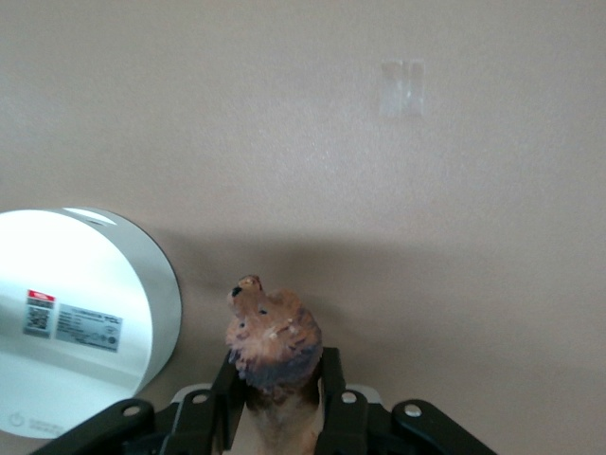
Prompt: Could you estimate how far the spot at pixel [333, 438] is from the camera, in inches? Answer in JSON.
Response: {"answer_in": 3.6}

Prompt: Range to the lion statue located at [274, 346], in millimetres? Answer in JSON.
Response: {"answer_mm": 116}

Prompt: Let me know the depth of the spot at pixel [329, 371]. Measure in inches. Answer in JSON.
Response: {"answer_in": 5.5}

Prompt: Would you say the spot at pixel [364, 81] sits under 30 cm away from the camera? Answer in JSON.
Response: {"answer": true}

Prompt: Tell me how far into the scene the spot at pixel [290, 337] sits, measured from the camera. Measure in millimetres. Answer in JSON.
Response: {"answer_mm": 119}

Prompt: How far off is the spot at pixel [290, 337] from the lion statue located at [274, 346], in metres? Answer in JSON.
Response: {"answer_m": 0.006}

